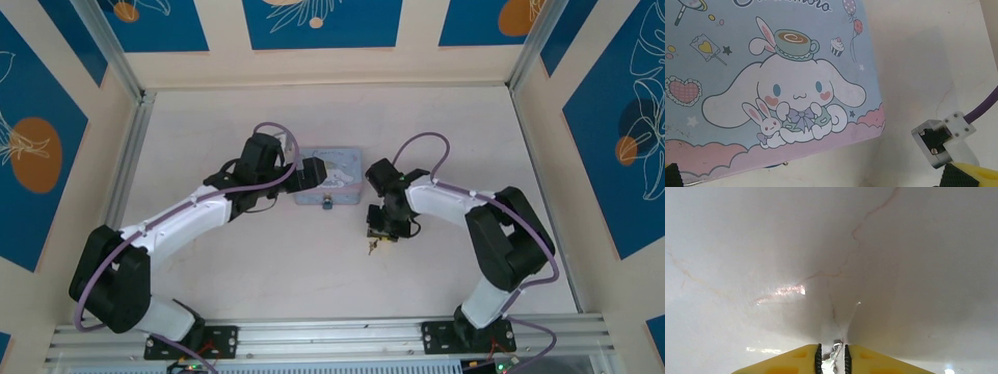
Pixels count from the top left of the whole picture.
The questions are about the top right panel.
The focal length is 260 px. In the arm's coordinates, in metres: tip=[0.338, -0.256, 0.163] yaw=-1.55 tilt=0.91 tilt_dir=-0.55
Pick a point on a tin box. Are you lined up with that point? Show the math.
Tin box: pixel (764, 59)
Going straight down, the gripper lands at: (738, 168)
Gap right in the image: about 0.012 m
Gap up in the image: about 0.068 m
Image right, in the arm's axes = (cos(yaw), sin(yaw)) = (cos(-1.55), sin(-1.55)) = (0.021, -1.000)
Image up, in the arm's axes = (-sin(yaw), cos(yaw)) = (1.000, 0.021)
Move = gap right * image right + gap up * image up = 0.012 * (0.021, -1.000) + 0.068 * (1.000, 0.021) = (0.068, -0.011) m
Goal = tip + move = (0.338, -0.256) + (0.068, -0.011) = (0.406, -0.267) m
Distance to move = sqrt(0.068^2 + (-0.011)^2) = 0.069 m
Lined up (within 0.02 m)? 0.069 >= 0.02, so no
